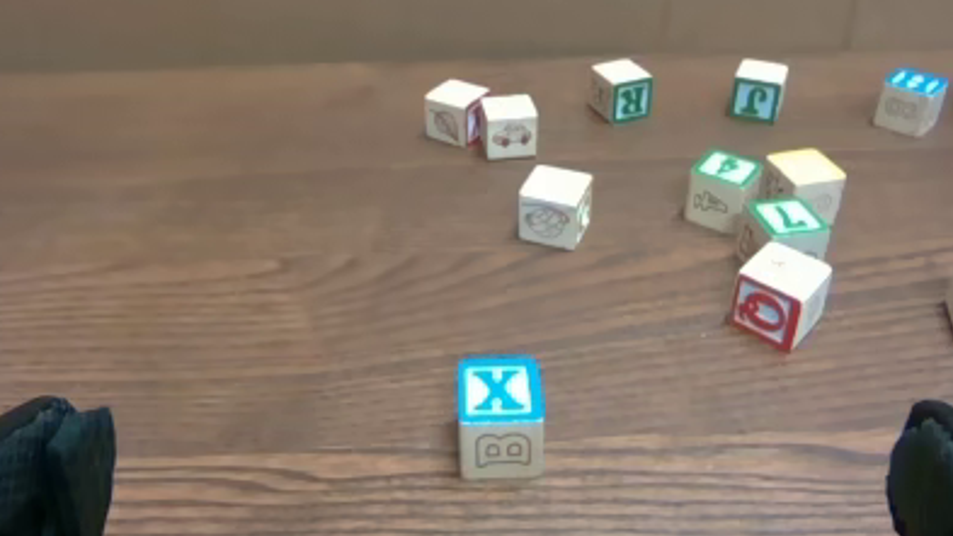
(1) If a marble started at the green-bordered white cube at (723, 175) and rolled straight toward the right edge of the photo, would it cross the photo's centre line?
Solution: No
(2) After turning the picture upside down, would the letter cube at (498, 381) end up nearer the bottom edge than the green-bordered white cube at (723, 175)?
Solution: No
(3) Reading the image from its left edge, does the letter cube at (498, 381) come later than the green-bordered white cube at (723, 175)?
Solution: No
